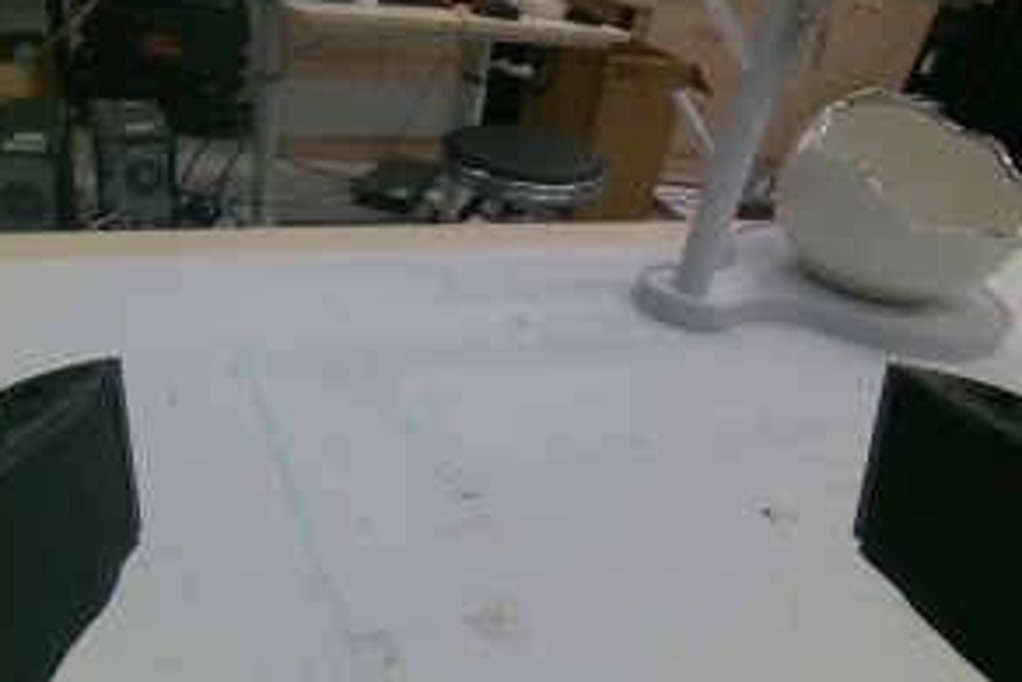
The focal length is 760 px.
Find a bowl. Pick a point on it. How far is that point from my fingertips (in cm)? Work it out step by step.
Where the fingertips would meet: pixel (485, 400), depth: about 11.4 cm
Bowl: pixel (876, 246), depth: about 41.7 cm
Forward = object depth - fingertip depth = 41.7 - 11.4 = 30.3 cm
Right of the fingertips: about 24.2 cm
Down from the fingertips: about -6.5 cm
Total distance = sqrt(forward^2 + right^2 + down^2) = sqrt(30.3^2 + 24.2^2 + (-6.5)^2) = 39.3 cm
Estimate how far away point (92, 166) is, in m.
1.65
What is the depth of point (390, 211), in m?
2.33
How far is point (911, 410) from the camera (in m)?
0.09
